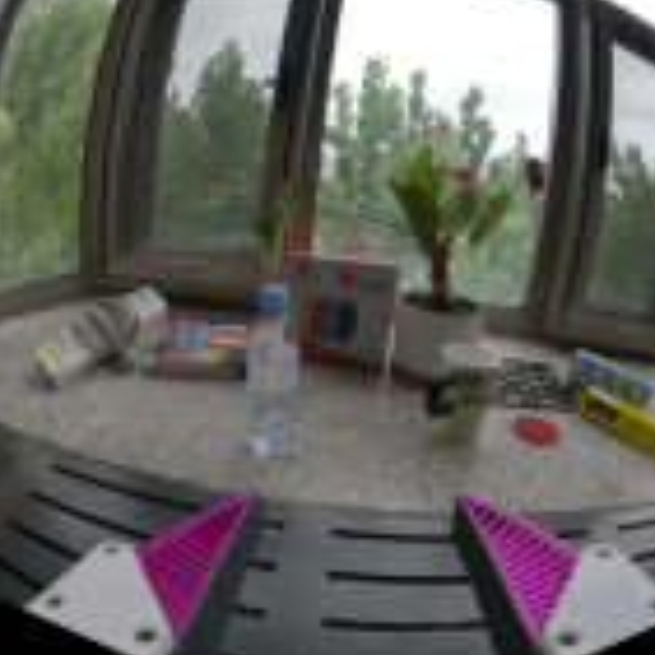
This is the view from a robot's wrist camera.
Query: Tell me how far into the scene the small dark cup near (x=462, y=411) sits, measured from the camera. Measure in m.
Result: roughly 0.552m
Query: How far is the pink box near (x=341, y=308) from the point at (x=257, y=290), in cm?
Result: roughly 33.6cm
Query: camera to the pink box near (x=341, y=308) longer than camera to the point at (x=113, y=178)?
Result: no
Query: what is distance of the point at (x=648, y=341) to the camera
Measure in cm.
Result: roughly 97.0cm
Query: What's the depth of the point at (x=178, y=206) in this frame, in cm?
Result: roughly 103.5cm
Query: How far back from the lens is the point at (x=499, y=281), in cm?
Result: roughly 109.2cm
